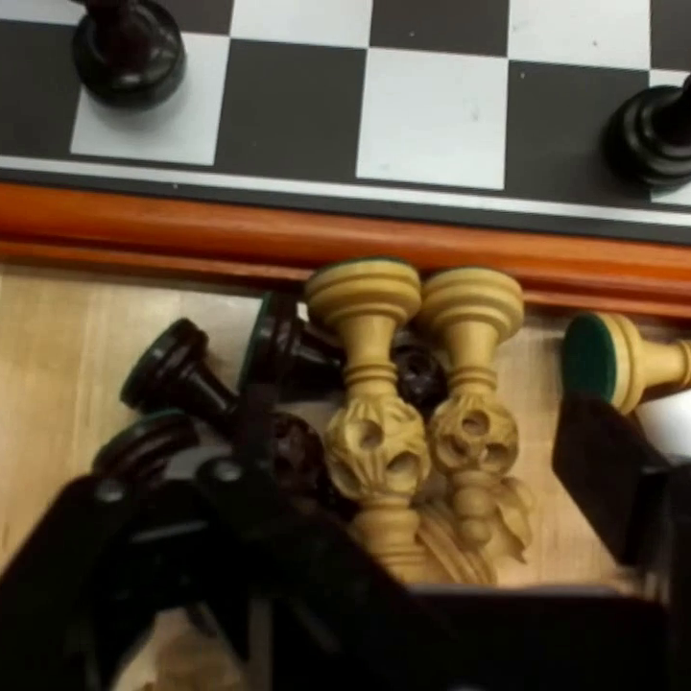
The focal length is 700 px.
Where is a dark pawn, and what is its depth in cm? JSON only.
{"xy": [129, 54], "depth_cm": 18.3}
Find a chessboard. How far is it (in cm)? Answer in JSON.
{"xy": [376, 126], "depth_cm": 19.3}
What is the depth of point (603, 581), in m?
0.187
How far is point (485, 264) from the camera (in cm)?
18.6
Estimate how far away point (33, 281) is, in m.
0.205
